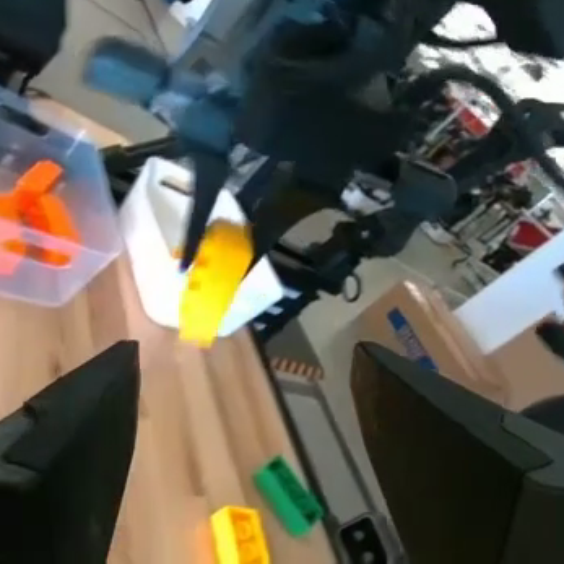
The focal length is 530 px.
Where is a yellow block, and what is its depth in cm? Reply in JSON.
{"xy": [239, 538], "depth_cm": 39.6}
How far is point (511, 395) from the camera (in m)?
3.082
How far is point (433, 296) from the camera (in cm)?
338.4
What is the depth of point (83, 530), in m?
0.069
